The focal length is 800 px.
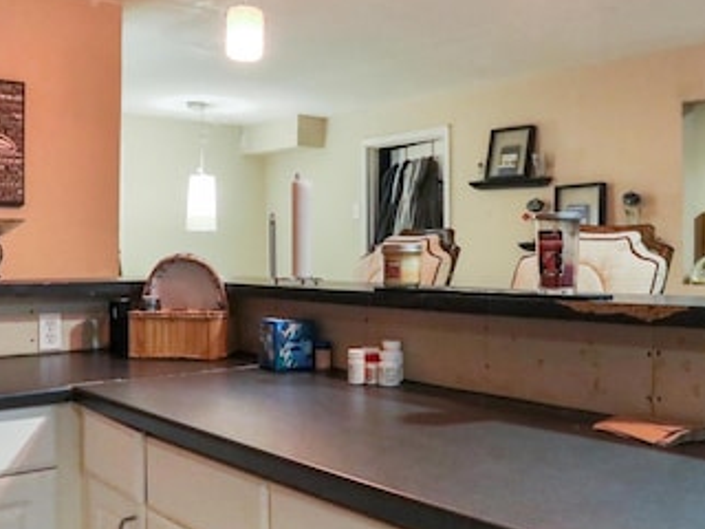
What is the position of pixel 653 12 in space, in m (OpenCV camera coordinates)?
(1.42, -1.19, 3.63)

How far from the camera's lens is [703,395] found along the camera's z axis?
1.32 m

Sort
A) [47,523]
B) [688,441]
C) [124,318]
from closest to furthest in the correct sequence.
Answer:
1. [688,441]
2. [47,523]
3. [124,318]

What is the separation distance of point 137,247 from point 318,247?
5.07ft

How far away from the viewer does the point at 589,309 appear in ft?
4.63

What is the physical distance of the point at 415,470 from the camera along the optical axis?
1.12 m

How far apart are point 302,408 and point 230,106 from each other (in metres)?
5.11

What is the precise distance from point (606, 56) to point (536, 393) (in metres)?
3.48

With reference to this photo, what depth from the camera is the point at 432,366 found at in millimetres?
1805

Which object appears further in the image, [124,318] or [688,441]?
[124,318]

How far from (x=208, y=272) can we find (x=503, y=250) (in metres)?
3.32

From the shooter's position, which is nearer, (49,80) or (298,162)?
(49,80)

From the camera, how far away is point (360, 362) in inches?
72.9

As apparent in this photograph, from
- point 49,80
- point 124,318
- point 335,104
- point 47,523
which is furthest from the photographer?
point 335,104

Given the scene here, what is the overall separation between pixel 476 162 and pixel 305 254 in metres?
3.57

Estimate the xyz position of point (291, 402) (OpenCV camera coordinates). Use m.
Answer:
(-0.12, 0.28, 1.66)

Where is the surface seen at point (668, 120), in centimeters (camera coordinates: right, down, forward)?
(179, -82, 437)

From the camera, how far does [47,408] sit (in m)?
1.87

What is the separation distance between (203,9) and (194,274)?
180 centimetres

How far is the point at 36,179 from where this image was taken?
344 cm

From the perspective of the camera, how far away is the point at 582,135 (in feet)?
15.9

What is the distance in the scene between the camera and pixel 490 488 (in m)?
1.03

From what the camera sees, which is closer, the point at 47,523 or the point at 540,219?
the point at 540,219
